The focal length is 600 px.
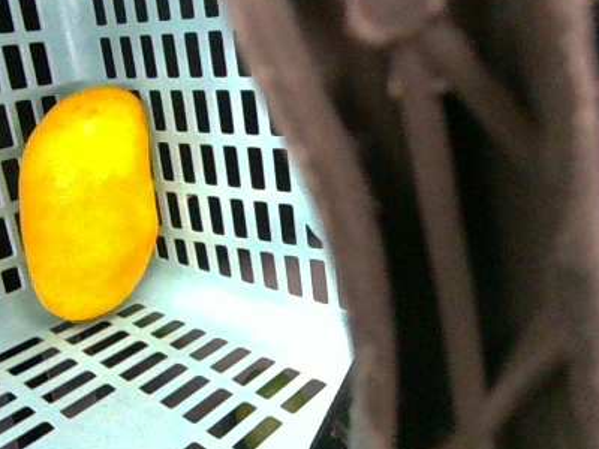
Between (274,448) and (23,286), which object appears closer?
(274,448)

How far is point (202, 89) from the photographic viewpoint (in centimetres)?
28.2

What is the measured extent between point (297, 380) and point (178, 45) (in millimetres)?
162

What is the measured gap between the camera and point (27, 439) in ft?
0.830

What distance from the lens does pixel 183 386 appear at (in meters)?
0.269

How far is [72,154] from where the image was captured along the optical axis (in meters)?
0.282

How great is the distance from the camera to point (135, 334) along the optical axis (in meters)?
0.302

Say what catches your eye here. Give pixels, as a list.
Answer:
- handles [452,213]

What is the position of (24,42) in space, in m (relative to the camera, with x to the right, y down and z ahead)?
(-0.152, -0.101, 0.338)

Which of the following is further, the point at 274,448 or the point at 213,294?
the point at 213,294

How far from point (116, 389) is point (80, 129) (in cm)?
11.9

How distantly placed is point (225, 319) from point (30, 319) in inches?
3.94

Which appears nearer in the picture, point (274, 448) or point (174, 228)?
point (274, 448)

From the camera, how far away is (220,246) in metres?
0.314

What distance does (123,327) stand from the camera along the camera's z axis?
1.007 feet

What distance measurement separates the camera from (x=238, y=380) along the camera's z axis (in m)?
0.268

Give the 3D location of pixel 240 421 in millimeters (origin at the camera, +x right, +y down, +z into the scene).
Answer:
(-22, 75, 232)

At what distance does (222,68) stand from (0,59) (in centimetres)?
10.5
